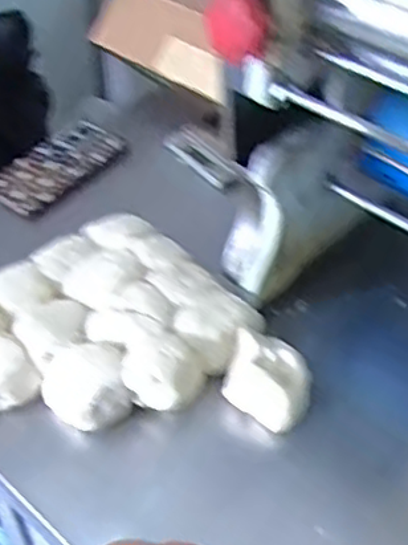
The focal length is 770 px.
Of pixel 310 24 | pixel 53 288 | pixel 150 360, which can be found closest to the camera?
pixel 310 24

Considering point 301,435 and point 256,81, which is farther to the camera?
point 301,435

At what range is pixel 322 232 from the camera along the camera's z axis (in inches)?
29.78

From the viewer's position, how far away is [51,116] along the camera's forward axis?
50.80 inches

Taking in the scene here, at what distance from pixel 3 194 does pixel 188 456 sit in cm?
38.6

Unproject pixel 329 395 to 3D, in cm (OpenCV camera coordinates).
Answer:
(11.4, 11.3, 70.8)

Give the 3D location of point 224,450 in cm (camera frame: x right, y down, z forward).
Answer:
(1.9, 16.2, 69.3)

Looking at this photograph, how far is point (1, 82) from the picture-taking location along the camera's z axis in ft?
3.977

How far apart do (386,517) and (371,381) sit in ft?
0.408

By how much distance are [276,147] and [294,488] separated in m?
0.301

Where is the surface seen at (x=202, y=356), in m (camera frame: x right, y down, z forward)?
(-0.002, 0.074, 0.681)

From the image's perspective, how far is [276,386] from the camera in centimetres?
66.4

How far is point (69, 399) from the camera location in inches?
25.94

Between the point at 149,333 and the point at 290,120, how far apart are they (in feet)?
0.687

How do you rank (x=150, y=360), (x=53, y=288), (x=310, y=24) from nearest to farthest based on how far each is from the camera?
(x=310, y=24) < (x=150, y=360) < (x=53, y=288)

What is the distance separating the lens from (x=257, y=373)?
66.9 cm

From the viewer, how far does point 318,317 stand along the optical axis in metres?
0.771

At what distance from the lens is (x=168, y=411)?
68.6 cm

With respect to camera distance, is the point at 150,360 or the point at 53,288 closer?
the point at 150,360

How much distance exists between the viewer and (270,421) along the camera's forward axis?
65.5 centimetres

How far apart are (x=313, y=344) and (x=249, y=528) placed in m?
0.184

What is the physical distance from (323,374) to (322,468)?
0.087 m
